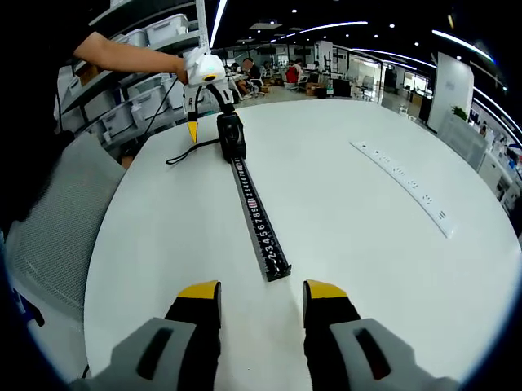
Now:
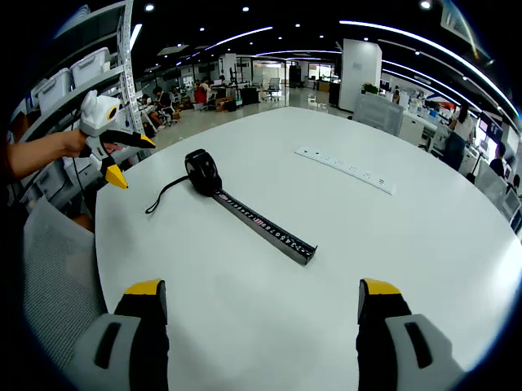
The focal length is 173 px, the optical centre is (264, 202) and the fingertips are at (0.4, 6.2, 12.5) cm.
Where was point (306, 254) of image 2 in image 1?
[274, 269]
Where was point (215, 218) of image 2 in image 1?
[219, 186]
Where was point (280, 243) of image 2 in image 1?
[256, 238]
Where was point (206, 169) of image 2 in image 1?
[227, 132]
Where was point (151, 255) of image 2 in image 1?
[149, 202]
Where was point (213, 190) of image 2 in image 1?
[233, 157]
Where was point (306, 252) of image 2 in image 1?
[277, 265]
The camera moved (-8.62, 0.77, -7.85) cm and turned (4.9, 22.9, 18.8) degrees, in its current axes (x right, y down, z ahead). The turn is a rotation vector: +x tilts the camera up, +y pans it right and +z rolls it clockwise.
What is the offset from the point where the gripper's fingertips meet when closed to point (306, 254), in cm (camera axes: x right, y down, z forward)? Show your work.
Same point in image 1: (274, 269)
Lens distortion: small
With the camera's turn undone = (274, 269) rotated by (-4.9, -22.9, -18.8) degrees = (229, 293)
Parallax in x = 229 − 306 = -77 px
Pixels from centre = 229 − 264 = -35 px
Depth = (focal length × move right − pixels from centre × move ahead) ÷ parallax = (173 × (-8.62) − (-35) × (-7.85)) ÷ (-77) = (-1491.26 − 274.75) ÷ (-77) = -1766.01 ÷ (-77) = 22.9 cm
Right of the camera ≈ 5.9 cm
Down from the camera ≈ 7.4 cm
Offset = (right, down, depth) − fingertips = (5.9, 7.4, 22.9) − (0.4, 6.2, 12.5) = (5.5, 1.2, 10.4) cm
Between the fingers? no
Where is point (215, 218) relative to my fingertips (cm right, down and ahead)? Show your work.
Same point in image 1: (219, 186)
Lens distortion: small
With the camera's turn undone = (219, 186) rotated by (-4.9, -22.9, -18.8) degrees = (132, 231)
Parallax in x = 132 − 215 = -83 px
Pixels from centre = 132 − 264 = -132 px
Depth = (focal length × move right − pixels from centre × move ahead) ÷ parallax = (173 × (-8.62) − (-132) × (-7.85)) ÷ (-83) = (-1491.26 − 1036.2) ÷ (-83) = -2527.46 ÷ (-83) = 30.5 cm
Right of the camera ≈ -8.9 cm
Down from the camera ≈ 3.0 cm
Offset = (right, down, depth) − fingertips = (-8.9, 3.0, 30.5) − (0.4, 6.2, 12.5) = (-9.3, -3.2, 18.0) cm
Between the fingers? no
